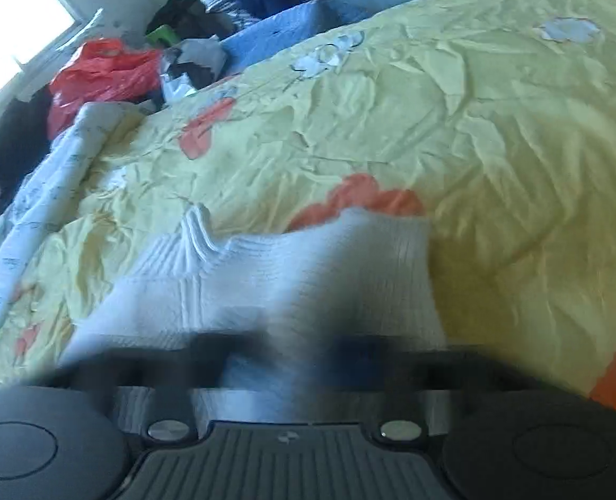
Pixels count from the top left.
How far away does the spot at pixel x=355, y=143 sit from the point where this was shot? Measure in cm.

30.9 cm

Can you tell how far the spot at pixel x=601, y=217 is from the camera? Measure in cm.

16.3 cm

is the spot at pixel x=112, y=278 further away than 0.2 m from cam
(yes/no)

yes

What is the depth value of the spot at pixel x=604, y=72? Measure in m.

0.206 m

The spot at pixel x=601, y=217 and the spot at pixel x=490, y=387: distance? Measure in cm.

15.4 cm

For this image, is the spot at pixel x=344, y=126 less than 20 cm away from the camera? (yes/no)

no

